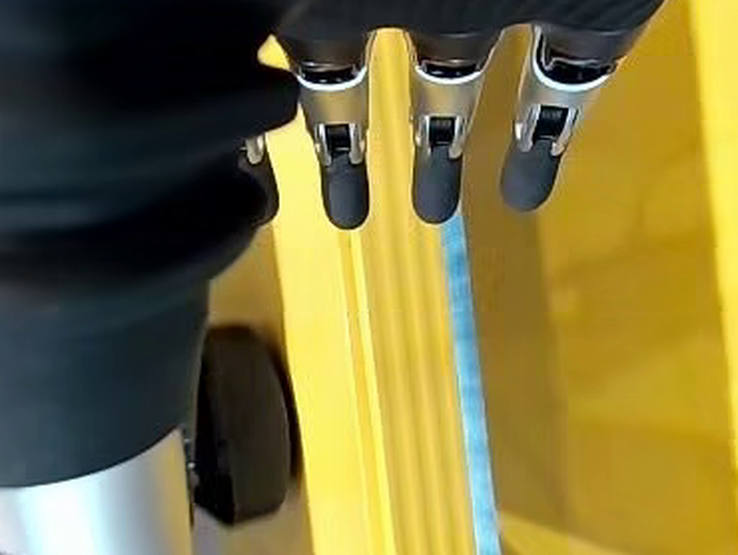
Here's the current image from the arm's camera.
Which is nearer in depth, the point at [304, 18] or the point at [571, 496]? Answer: The point at [304, 18] is nearer.
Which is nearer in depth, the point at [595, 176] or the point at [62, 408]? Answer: The point at [62, 408] is nearer.
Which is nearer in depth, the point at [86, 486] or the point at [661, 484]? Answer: The point at [86, 486] is nearer.
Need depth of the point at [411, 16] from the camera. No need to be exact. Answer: I'd estimate 8 cm.
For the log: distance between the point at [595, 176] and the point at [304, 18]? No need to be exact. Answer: roughly 49 cm
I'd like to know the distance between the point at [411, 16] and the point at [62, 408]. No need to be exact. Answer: 6 cm or so.
